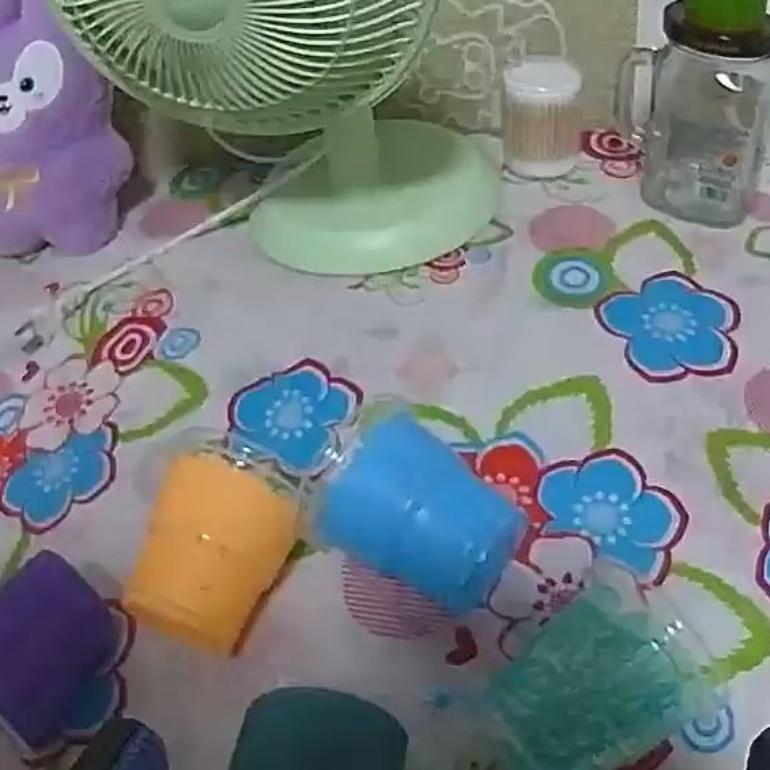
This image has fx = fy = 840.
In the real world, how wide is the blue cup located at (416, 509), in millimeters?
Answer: 58
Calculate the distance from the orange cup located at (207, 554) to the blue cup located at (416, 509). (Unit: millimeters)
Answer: 89
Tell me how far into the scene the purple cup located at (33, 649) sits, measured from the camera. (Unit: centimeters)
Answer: 32.1
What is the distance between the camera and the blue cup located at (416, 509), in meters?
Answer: 0.338
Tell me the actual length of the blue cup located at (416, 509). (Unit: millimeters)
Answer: 81
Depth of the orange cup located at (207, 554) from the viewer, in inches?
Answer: 13.2
